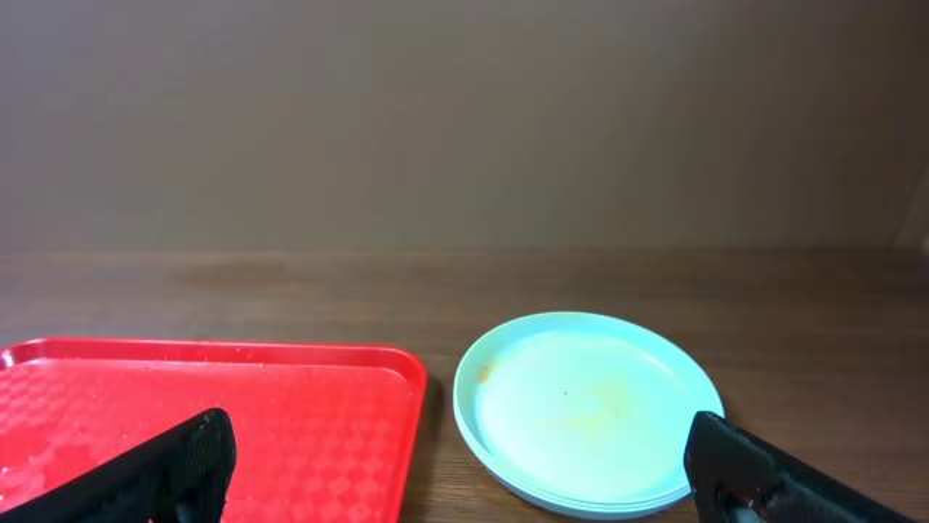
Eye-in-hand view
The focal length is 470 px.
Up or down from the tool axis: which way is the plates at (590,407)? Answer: down
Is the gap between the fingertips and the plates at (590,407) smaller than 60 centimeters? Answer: yes
